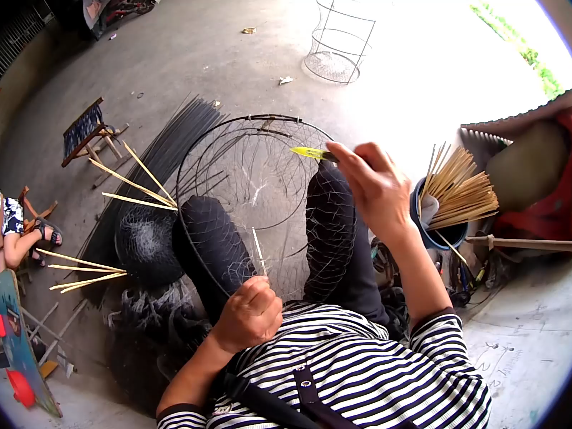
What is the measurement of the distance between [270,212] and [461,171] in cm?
70.3

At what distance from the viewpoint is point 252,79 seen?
1.02m

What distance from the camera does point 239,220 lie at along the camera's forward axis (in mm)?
805

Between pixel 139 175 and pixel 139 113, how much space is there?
1.445 ft

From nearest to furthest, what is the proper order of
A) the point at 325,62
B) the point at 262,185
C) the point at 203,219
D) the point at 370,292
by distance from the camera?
the point at 203,219 < the point at 370,292 < the point at 262,185 < the point at 325,62

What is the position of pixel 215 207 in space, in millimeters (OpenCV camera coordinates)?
(-131, -13, 397)

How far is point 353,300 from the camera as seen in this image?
0.41 meters

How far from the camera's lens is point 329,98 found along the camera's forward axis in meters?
1.00

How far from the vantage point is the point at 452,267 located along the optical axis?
774 millimetres

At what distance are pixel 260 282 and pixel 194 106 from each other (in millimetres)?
994

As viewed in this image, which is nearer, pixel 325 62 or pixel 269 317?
pixel 269 317

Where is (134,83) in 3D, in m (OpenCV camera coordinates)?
(-1.017, -0.902, 1.033)

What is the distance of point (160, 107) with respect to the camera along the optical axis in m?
0.96

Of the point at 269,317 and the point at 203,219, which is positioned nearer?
the point at 269,317

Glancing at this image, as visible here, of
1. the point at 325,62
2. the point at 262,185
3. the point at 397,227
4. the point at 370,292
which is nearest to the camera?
the point at 397,227

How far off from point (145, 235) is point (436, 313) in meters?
0.83

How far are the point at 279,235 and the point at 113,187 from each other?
844 mm

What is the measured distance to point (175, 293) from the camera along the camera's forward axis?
2.348 ft

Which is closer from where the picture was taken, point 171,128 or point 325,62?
point 171,128

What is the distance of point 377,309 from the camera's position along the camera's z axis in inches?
17.00

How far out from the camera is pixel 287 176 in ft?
2.50

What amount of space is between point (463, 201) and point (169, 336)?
1092 mm

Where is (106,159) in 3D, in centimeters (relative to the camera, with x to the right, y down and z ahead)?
(-99.1, -30.6, 89.3)
